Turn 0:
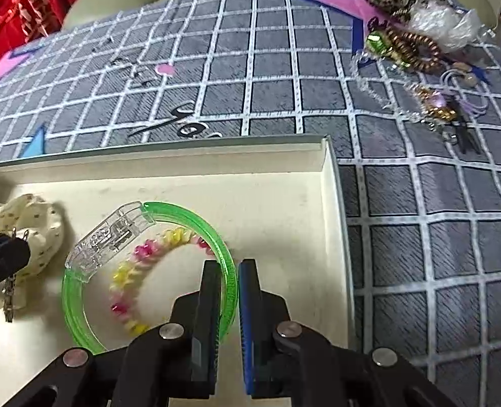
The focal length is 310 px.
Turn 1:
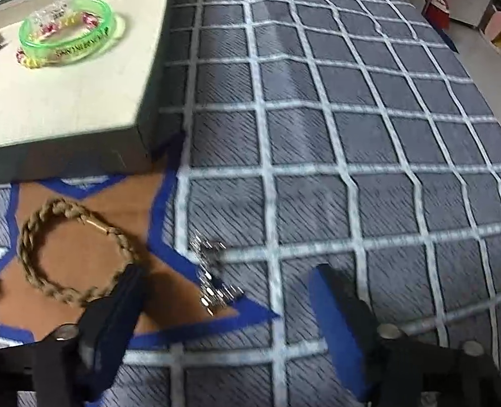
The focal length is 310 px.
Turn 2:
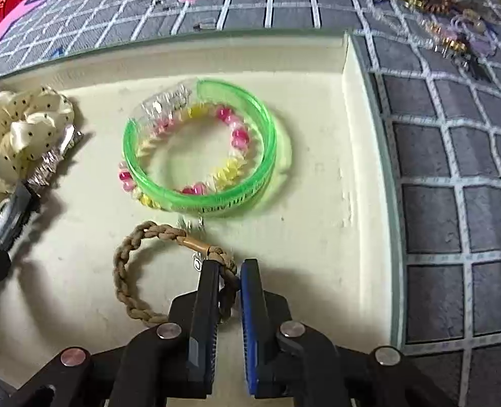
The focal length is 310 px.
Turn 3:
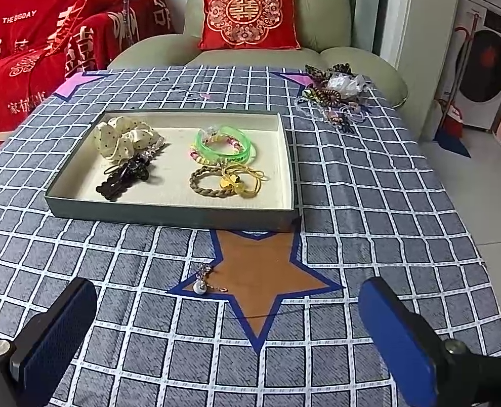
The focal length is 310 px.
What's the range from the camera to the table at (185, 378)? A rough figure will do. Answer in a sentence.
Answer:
The distance from the camera to the table at (185, 378) is 22 cm.
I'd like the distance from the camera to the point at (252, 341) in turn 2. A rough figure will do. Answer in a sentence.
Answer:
Along the camera's viewing axis, the point at (252, 341) in turn 2 is 7 cm out.
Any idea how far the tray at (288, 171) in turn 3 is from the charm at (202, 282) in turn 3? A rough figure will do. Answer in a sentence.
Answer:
As the crow flies, the tray at (288, 171) in turn 3 to the charm at (202, 282) in turn 3 is 17 cm.
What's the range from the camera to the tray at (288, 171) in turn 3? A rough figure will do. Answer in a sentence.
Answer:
The z-distance from the camera to the tray at (288, 171) in turn 3 is 38 cm.
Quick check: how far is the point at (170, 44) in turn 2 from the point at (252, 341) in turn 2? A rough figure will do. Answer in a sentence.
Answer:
The distance separating the point at (170, 44) in turn 2 and the point at (252, 341) in turn 2 is roughly 18 cm.
